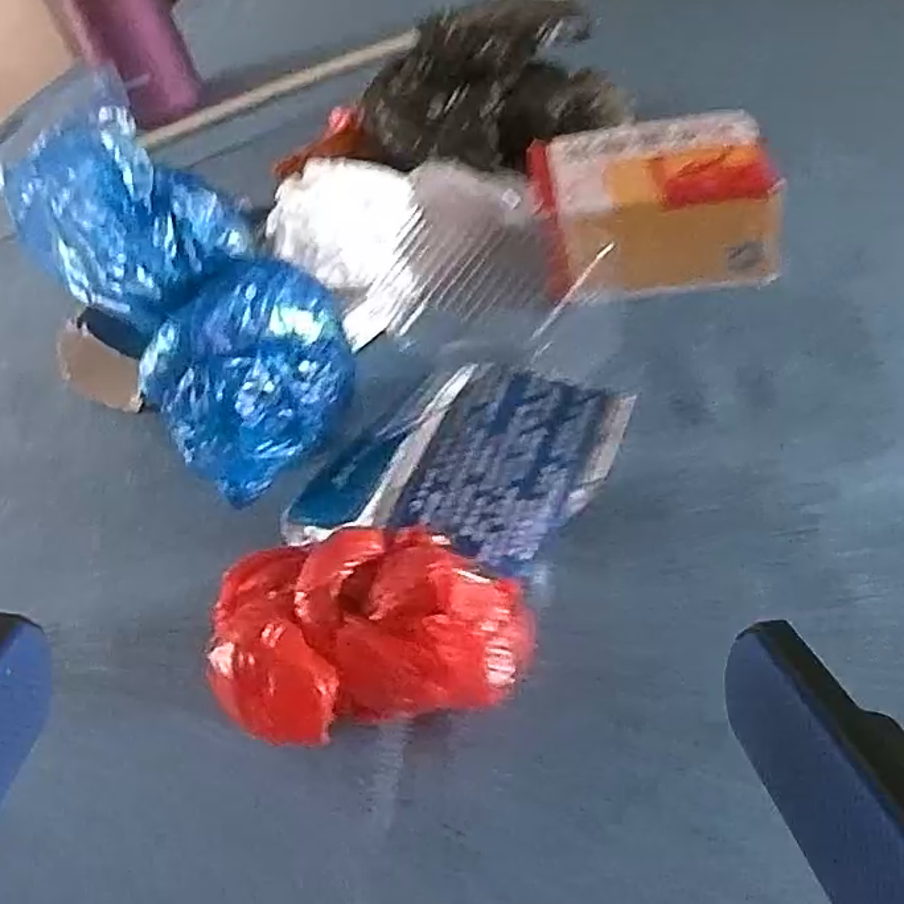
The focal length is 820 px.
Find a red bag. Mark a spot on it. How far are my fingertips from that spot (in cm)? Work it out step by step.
Where the fingertips would meet: pixel (386, 602), depth ≈ 12.9 cm
Red bag: pixel (365, 621), depth ≈ 18.5 cm
Forward = object depth - fingertip depth = 18.5 - 12.9 = 5.6 cm
Right of the fingertips ≈ -0.4 cm
Down from the fingertips ≈ 2.0 cm
Distance = √(forward² + right² + down²) = √(5.6² + (-0.4)² + 2.0²) = 6.0 cm
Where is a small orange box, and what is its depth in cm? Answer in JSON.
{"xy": [666, 205], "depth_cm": 25.0}
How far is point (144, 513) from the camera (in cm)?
28.1
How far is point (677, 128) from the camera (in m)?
0.27
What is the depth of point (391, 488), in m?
0.23
